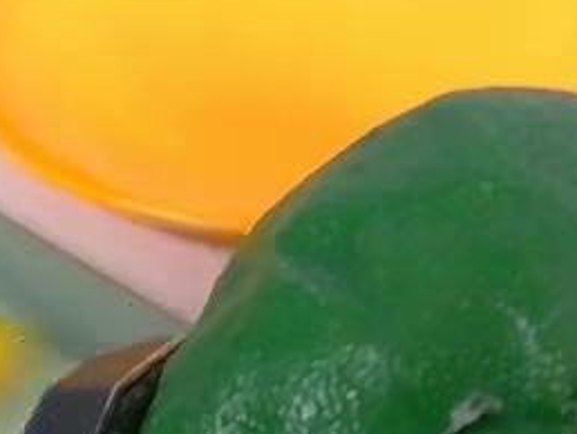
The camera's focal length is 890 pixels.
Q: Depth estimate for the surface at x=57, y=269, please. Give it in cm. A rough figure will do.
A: 20
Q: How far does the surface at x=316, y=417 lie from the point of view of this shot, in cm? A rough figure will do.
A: 6
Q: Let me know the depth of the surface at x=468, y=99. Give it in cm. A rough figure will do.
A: 9
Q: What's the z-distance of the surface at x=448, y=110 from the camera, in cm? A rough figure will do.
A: 8
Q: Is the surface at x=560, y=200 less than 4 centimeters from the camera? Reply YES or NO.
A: NO
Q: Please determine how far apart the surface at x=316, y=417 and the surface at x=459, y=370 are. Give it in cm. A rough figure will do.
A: 1
